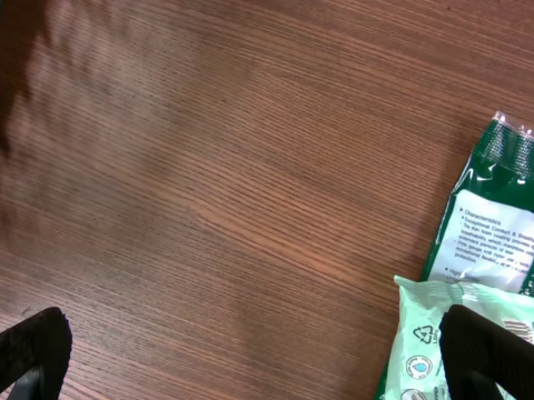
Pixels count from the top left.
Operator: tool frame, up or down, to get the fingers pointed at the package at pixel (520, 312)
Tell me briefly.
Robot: You'd move down.
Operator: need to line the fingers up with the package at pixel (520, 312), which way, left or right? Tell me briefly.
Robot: right
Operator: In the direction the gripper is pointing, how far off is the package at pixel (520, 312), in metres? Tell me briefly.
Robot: Around 0.073 m to go.
